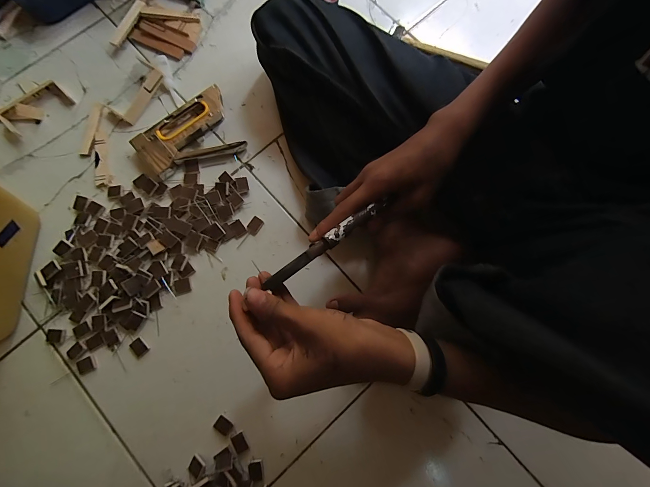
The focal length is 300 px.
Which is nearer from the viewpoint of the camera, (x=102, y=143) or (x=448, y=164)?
(x=448, y=164)

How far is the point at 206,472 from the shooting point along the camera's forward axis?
40.7 centimetres

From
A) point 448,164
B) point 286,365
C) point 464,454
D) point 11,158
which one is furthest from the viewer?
point 11,158

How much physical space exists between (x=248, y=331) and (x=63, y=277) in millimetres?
389

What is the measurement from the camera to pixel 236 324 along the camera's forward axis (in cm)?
26.1

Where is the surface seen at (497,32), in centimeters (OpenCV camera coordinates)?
(32.2, -39.6, 56.4)

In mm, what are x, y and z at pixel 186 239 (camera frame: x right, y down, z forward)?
(-218, -6, 475)

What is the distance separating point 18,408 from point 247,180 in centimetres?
46.4

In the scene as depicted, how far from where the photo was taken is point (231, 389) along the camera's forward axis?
0.438m

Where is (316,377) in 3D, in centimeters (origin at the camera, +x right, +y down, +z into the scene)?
(-0.6, 10.3, 23.1)

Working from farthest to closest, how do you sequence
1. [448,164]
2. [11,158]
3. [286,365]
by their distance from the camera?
[11,158], [448,164], [286,365]

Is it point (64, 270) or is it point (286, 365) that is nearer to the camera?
point (286, 365)

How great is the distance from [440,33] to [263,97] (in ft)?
1.167

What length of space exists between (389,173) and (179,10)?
556mm

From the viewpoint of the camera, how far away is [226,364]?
44.1 cm

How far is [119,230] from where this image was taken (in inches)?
18.78

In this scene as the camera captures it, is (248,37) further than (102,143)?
Yes

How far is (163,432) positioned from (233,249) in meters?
0.279

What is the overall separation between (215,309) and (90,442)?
0.799 ft

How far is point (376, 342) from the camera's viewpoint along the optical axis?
0.757 feet

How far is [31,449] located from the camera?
0.419 meters

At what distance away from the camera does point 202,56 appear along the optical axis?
0.552m

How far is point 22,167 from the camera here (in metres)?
0.499
